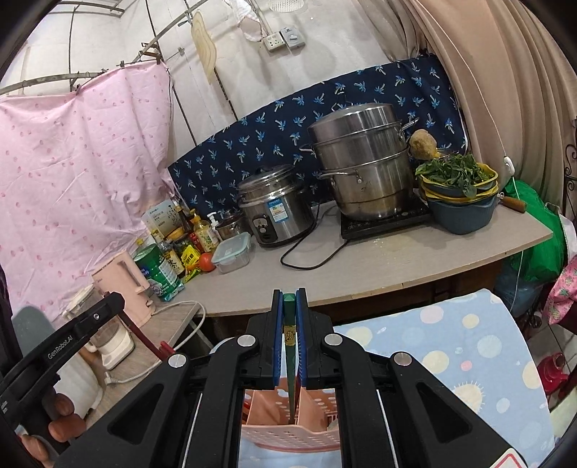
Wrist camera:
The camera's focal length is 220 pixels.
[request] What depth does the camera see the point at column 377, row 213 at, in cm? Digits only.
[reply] 60.3
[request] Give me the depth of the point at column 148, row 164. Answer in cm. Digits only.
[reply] 90.9
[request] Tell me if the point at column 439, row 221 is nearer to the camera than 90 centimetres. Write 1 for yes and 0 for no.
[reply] 1
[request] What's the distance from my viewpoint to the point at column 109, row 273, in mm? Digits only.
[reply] 537
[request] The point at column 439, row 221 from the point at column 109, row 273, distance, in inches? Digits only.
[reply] 39.5
